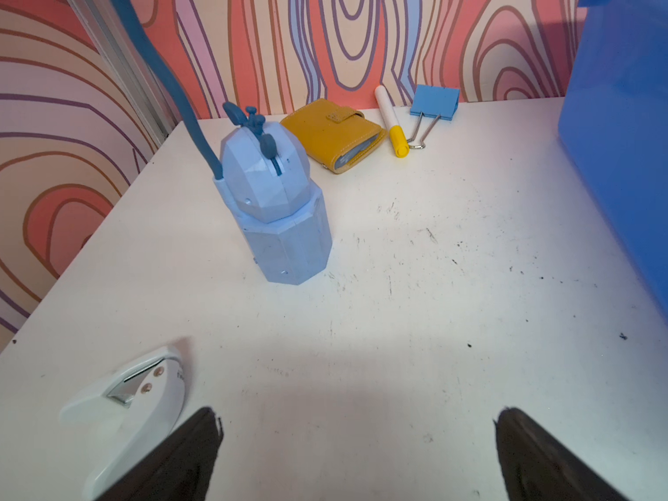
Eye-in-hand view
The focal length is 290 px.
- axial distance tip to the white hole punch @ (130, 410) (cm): 4.1
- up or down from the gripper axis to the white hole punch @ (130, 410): down
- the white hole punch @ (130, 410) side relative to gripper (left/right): left
